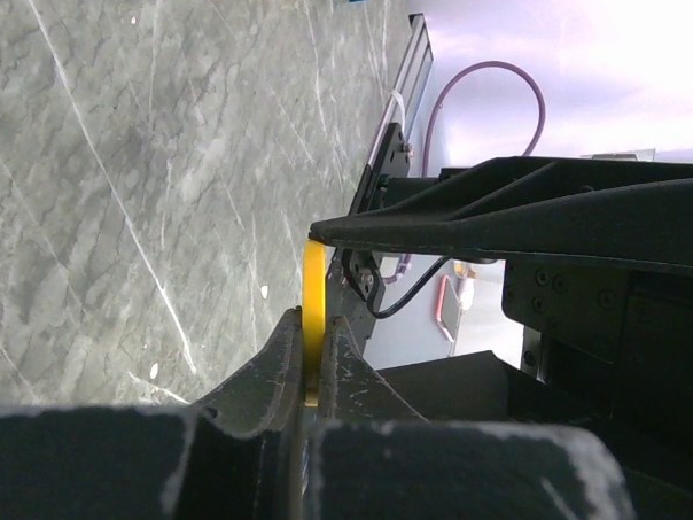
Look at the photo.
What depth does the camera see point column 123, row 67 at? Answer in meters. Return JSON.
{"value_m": 0.227}
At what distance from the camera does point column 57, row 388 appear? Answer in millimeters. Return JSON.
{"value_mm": 206}
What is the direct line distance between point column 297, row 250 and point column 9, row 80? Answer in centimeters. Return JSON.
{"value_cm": 23.0}
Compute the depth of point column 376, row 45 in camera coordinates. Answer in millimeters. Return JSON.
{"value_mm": 512}
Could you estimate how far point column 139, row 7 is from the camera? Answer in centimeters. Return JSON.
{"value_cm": 23.4}
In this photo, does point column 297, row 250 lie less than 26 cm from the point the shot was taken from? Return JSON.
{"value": false}
